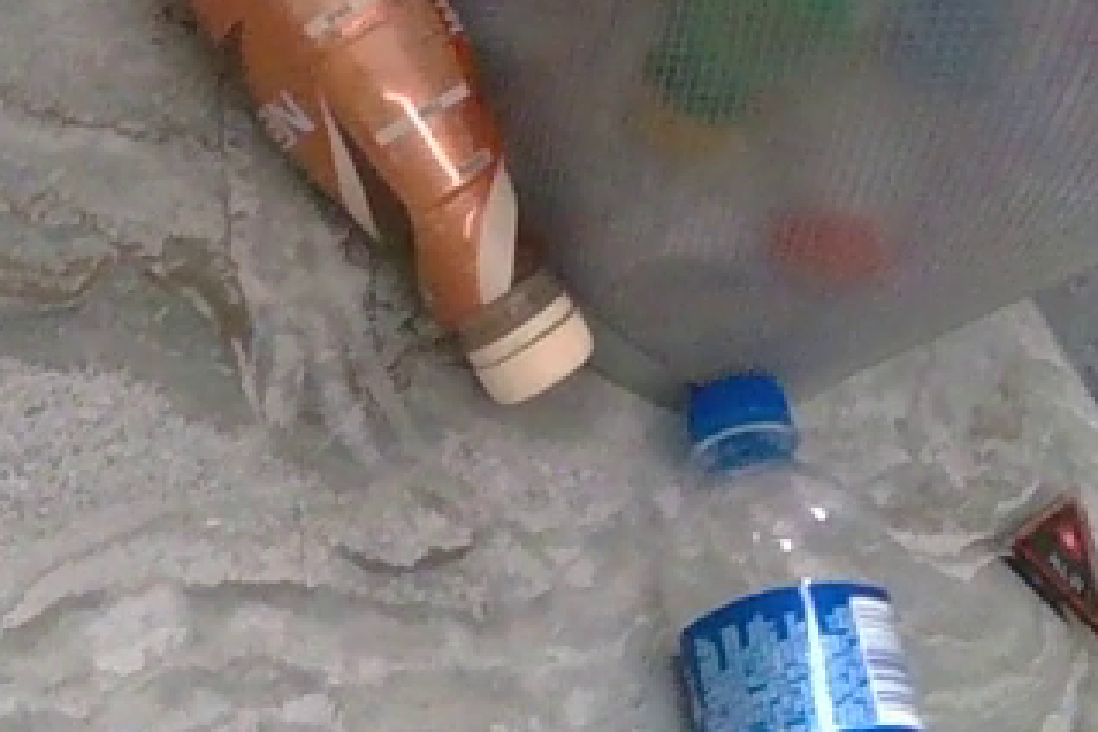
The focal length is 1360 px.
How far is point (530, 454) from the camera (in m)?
0.377
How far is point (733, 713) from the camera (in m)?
0.341
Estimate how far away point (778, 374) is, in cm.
40.6
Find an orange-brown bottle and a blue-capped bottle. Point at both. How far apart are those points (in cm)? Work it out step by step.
Orange-brown bottle: at (357, 70), depth ~ 33.6 cm
Blue-capped bottle: at (806, 692), depth ~ 33.2 cm
Gap in the image plane ~ 18.9 cm
Depth gap = 33.6 - 33.2 = 0.4 cm
Total distance = sqrt(gap in the image plane**2 + depth gap**2) = sqrt(18.9**2 + 0.4**2) = 18.9 cm
